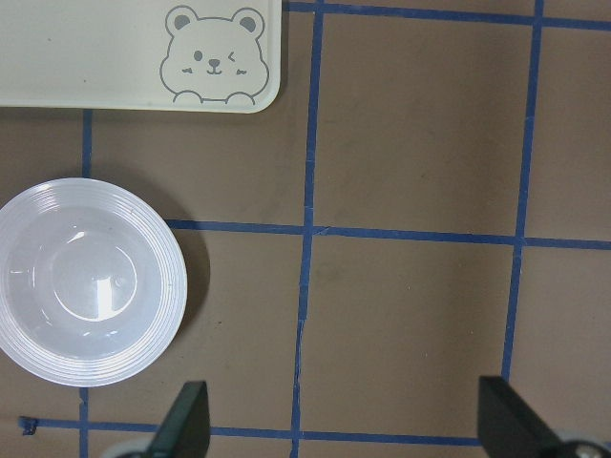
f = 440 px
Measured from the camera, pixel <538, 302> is 50.7 centimetres away.
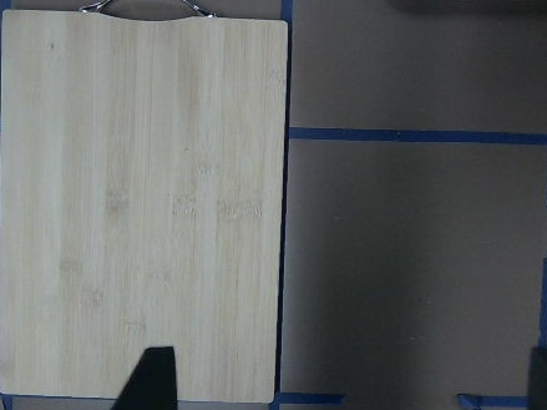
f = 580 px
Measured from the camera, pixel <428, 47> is 48.9 centimetres away.
